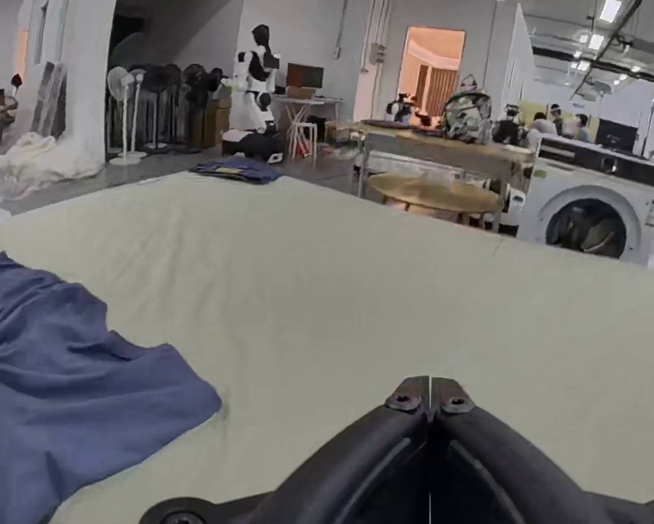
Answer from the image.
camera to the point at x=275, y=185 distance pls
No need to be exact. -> 110 cm.
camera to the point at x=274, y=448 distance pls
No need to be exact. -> 32 cm.
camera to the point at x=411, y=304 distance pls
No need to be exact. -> 56 cm.
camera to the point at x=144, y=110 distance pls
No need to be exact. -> 407 cm.
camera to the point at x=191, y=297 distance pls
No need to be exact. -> 53 cm.
